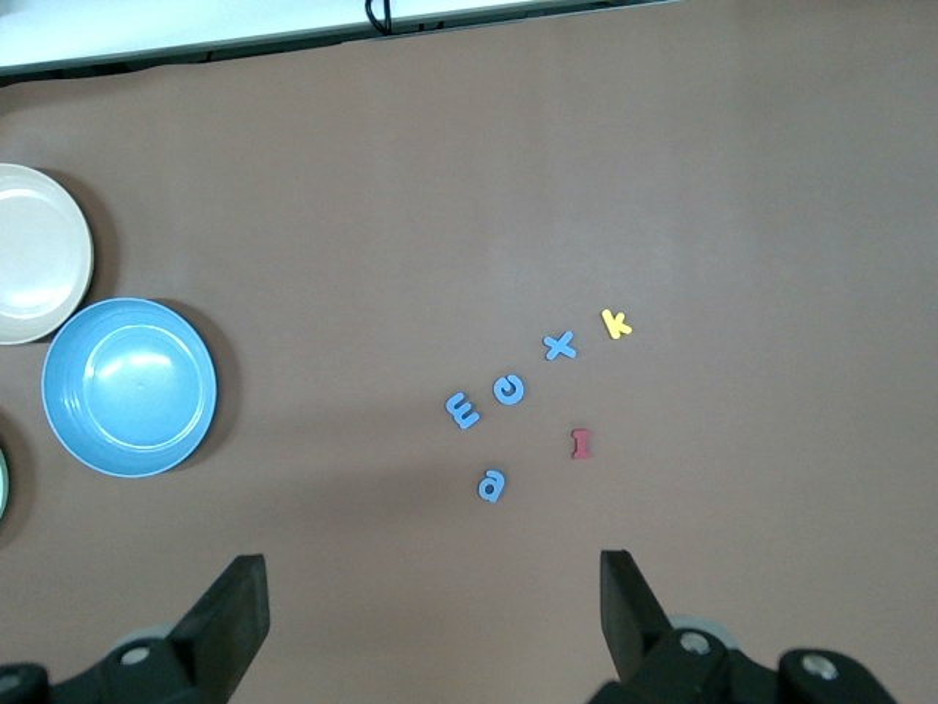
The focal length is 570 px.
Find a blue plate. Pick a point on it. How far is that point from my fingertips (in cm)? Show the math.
Where the fingertips would meet: pixel (434, 561), depth ~ 16.4 cm
Blue plate: pixel (128, 373), depth ~ 63.8 cm
Forward = object depth - fingertip depth = 63.8 - 16.4 = 47.4 cm
Right of the fingertips ~ -37.8 cm
Down from the fingertips ~ -3.9 cm
Distance = sqrt(forward**2 + right**2 + down**2) = sqrt(47.4**2 + (-37.8)**2 + (-3.9)**2) = 60.8 cm
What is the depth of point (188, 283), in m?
0.64
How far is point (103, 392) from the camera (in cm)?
63.9
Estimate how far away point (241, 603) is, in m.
0.13
